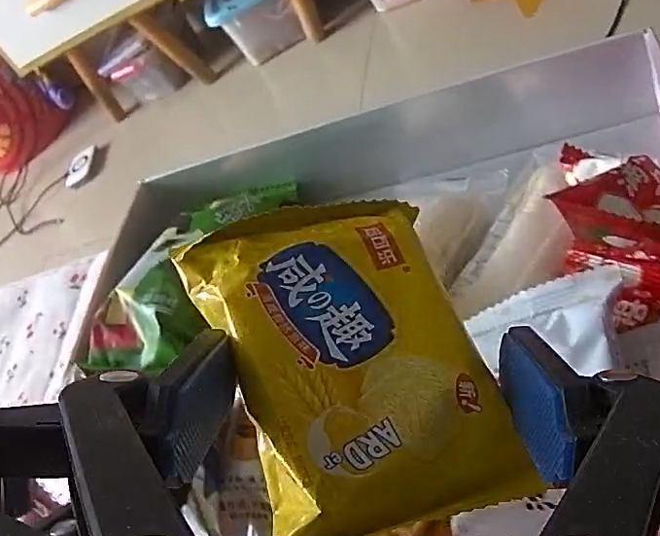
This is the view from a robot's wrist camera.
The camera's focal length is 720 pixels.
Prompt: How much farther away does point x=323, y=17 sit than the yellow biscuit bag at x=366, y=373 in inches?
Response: 38.7 inches.

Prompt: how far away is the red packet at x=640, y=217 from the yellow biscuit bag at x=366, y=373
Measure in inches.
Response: 3.9 inches.

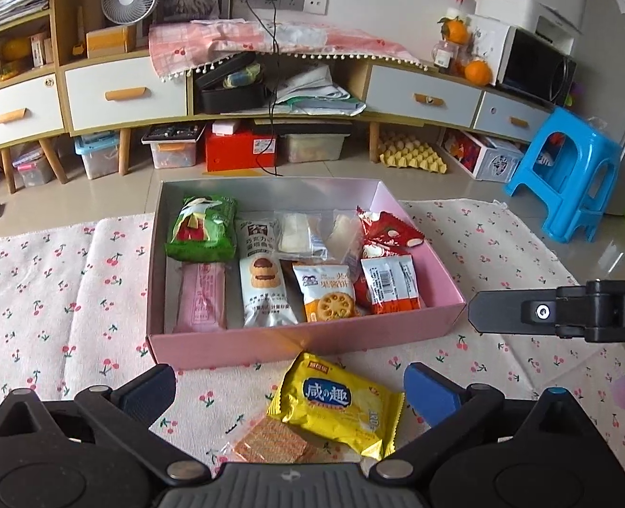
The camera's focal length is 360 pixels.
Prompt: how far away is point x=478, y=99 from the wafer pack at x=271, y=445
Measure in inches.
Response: 52.1 inches.

